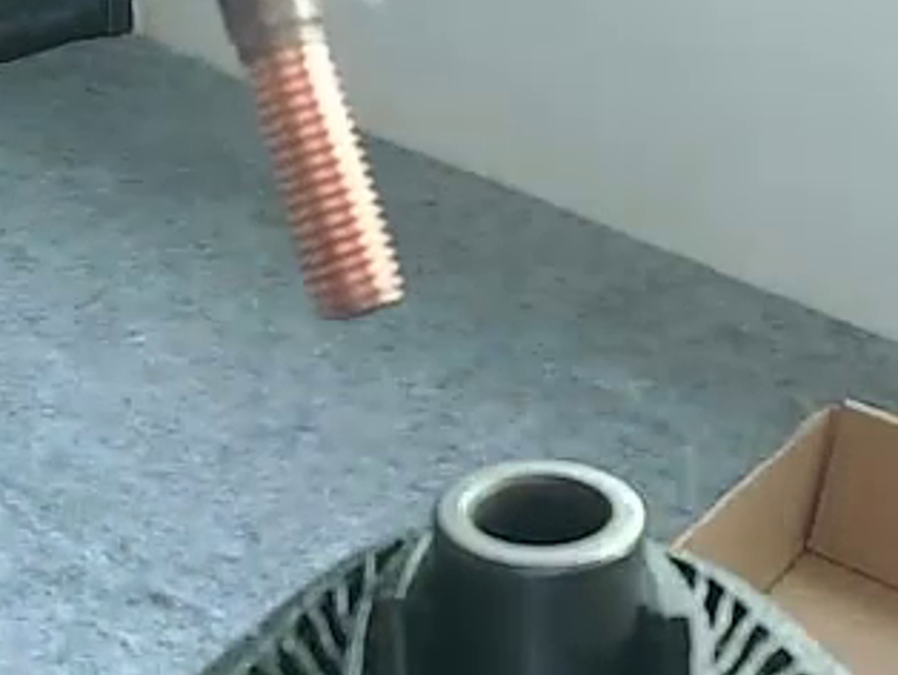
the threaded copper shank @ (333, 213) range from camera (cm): 13
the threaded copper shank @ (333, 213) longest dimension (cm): 3
